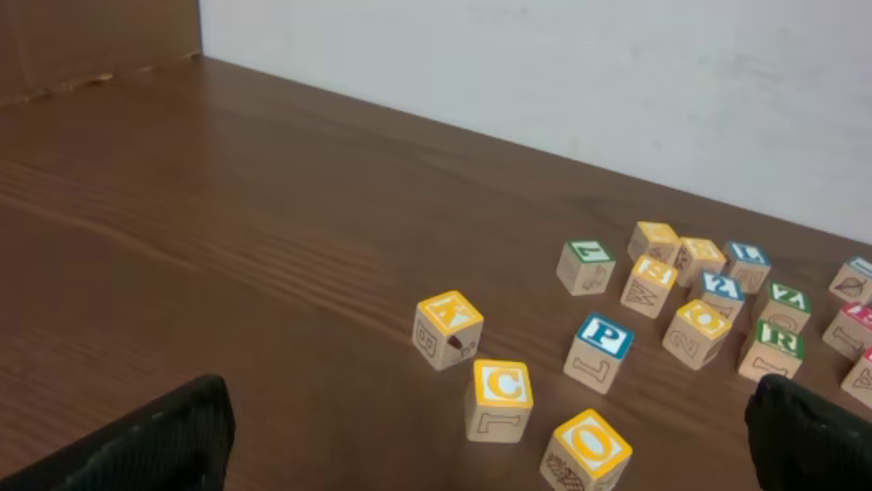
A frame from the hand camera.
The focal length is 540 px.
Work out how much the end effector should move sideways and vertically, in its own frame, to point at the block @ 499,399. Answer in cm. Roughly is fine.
1cm to the right / 13cm down.
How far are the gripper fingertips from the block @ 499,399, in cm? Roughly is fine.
18cm.
